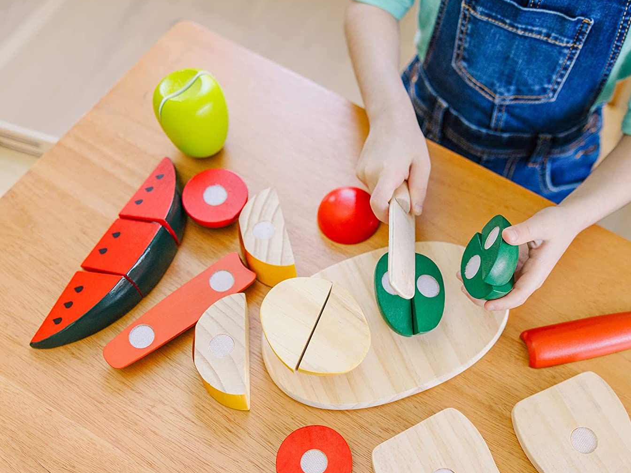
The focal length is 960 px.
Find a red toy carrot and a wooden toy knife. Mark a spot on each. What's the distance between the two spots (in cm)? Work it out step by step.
Red toy carrot: pixel (597, 335), depth ≈ 74.9 cm
Wooden toy knife: pixel (401, 244), depth ≈ 72.4 cm
Difference across the image ≈ 17.0 cm
Depth difference = 74.9 − 72.4 = 2.5 cm
Straight-line distance = √(difference across the image² + depth difference²) = √(17.0² + 2.5²) = 17.2 cm
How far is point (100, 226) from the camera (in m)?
0.79
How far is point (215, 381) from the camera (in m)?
0.71
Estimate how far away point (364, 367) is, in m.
0.73
